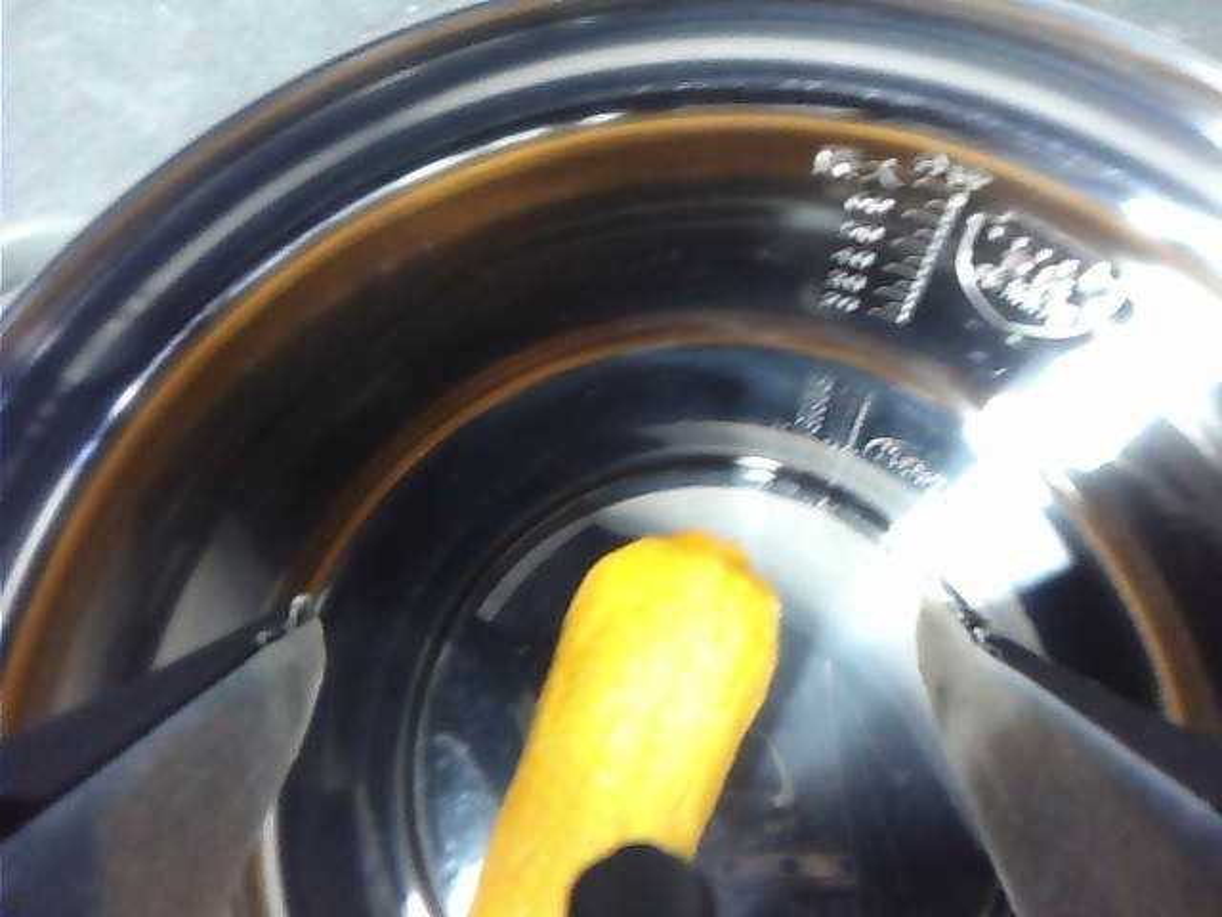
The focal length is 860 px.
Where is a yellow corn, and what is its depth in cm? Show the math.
Pixel: (650, 709)
Edge pixels: (539, 708), (727, 771)
Size in the image = √((727 - 539)² + (771 - 708)²) = 198 px
Physical size ≈ 3.7 cm
Distance from the camera = focal length · physical size / size in the image = 860 · 3.7 / 198 = 16.1 cm
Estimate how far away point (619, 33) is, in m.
0.139
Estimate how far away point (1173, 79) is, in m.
0.123
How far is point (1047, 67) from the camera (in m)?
0.129
